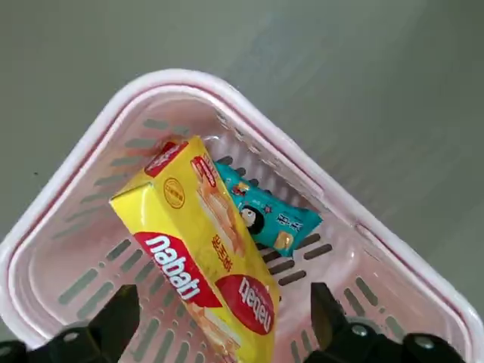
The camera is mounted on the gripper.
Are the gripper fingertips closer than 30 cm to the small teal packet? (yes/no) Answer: yes
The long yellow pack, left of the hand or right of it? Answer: left
